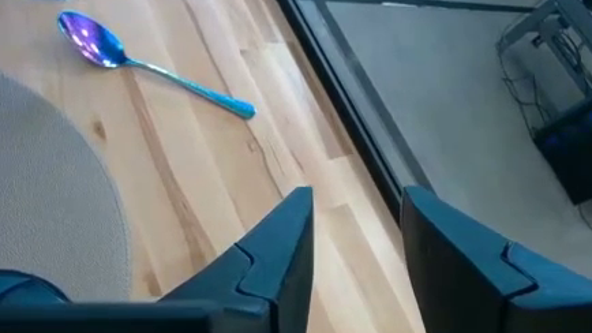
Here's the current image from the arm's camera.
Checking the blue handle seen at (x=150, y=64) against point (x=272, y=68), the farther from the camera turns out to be point (x=272, y=68).
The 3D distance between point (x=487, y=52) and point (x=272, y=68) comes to 264.9 cm.
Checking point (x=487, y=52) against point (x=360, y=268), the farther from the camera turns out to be point (x=487, y=52).
